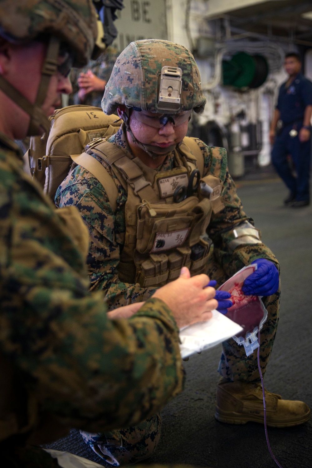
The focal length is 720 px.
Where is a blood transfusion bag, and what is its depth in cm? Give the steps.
Pixel: (245, 309)
Edges: (239, 271), (252, 352)
Apparent size = sqrt((252 - 239)**2 + (352 - 271)**2) = 82 px
Physical size ~ 21.6 cm
Depth = focal length * physical size / apparent size = 720 * 21.6 / 82 = 189.7 cm
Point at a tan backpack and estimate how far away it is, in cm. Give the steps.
Pixel: (69, 146)
Edges: (34, 178), (103, 113)
Apparent size = sqrt((103 - 34)**2 + (178 - 113)**2) = 95 px
Physical size ~ 28.0 cm
Depth = focal length * physical size / apparent size = 720 * 28.0 / 95 = 212.2 cm
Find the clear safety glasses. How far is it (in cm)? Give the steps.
Pixel: (161, 118)
Edges: (135, 117), (188, 118)
Apparent size = sqrt((188 - 135)**2 + (118 - 117)**2) = 53 px
Physical size ~ 14.1 cm
Depth = focal length * physical size / apparent size = 720 * 14.1 / 53 = 191.5 cm
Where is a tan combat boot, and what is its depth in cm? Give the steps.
Pixel: (252, 406)
Edges: (216, 398), (310, 415)
Apparent size = sqrt((310 - 216)**2 + (415 - 398)**2) = 96 px
Physical size ~ 26.9 cm
Depth = focal length * physical size / apparent size = 720 * 26.9 / 96 = 201.8 cm
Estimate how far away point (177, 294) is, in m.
1.39
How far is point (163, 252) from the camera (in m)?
1.97
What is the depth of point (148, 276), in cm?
191.6
